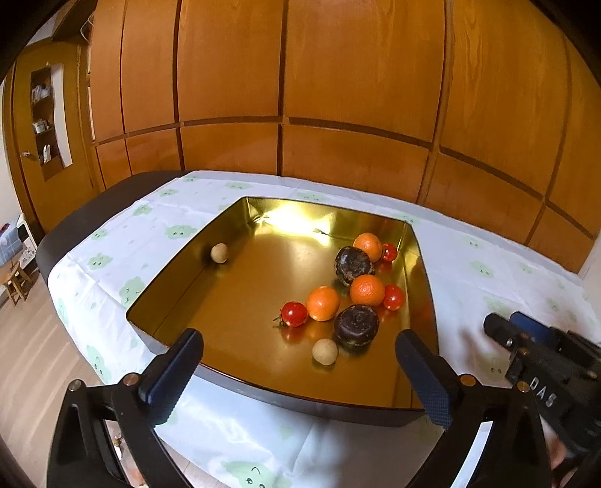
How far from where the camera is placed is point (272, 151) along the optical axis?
575 millimetres

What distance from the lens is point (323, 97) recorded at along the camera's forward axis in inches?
17.48

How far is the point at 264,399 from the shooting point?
0.528ft

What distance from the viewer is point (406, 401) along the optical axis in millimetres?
171

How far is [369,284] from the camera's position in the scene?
239 mm

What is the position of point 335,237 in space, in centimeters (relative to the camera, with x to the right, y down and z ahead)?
(5.9, -3.8, 36.8)

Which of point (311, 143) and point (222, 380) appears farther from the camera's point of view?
point (311, 143)

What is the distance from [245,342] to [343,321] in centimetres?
10.0

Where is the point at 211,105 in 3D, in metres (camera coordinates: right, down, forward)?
(-0.256, -0.460, 0.530)

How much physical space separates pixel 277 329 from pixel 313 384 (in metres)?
0.072

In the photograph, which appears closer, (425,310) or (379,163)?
(425,310)

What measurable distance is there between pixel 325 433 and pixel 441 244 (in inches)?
15.18

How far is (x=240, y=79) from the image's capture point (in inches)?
18.15

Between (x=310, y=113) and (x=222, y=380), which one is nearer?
(x=222, y=380)

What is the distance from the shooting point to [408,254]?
11.86 inches

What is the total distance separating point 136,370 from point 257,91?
0.635 metres

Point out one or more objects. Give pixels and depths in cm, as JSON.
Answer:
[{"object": "shiny gold tin tray", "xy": [240, 285], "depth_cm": 28.0}]

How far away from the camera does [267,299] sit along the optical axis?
265 mm
